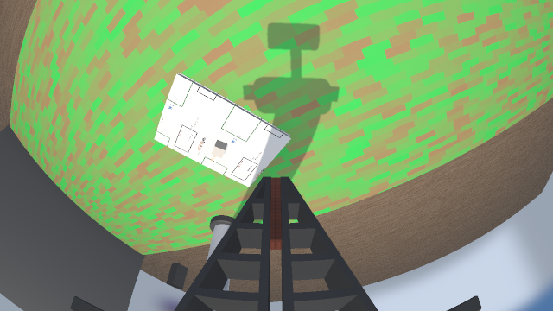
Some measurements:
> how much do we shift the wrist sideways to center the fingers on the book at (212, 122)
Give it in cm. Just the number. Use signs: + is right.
-11.0
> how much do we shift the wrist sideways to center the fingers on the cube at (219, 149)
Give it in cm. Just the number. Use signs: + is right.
-10.1
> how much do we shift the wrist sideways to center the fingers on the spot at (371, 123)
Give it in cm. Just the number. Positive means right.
+17.4
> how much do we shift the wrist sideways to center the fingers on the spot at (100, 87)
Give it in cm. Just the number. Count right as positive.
-35.6
